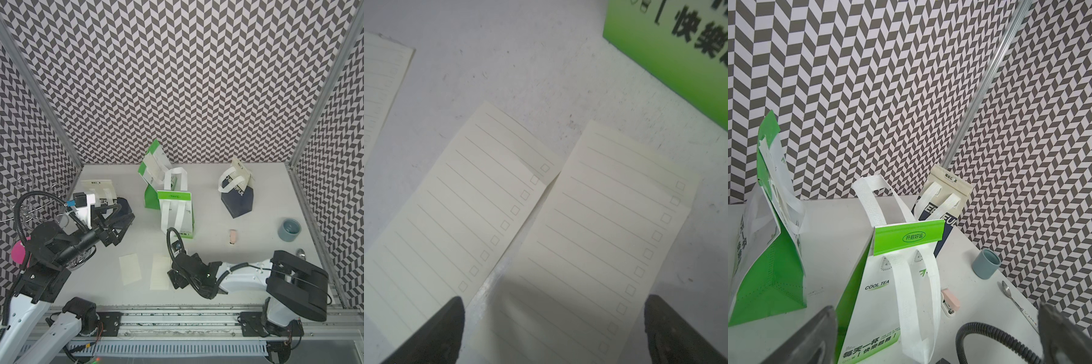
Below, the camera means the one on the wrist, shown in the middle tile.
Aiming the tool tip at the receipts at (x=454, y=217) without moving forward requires 2 inches to the left and 1 inch up.
